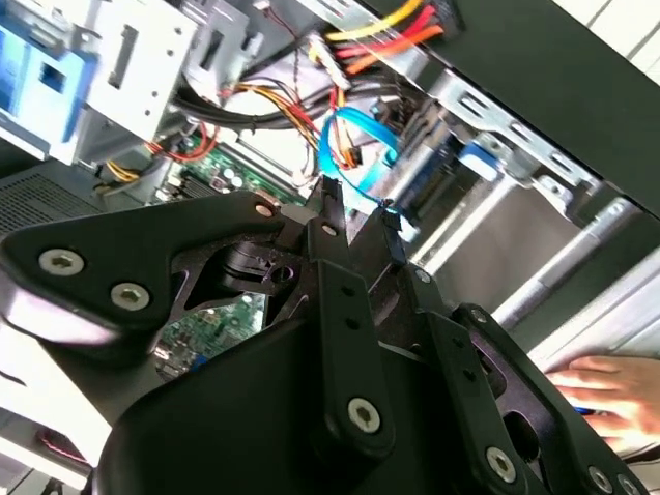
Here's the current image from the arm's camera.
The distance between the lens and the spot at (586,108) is sixteen centimetres.
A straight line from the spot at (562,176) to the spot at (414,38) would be nine centimetres long.
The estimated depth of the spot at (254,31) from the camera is twenty-seven centimetres.
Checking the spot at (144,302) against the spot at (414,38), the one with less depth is the spot at (144,302).
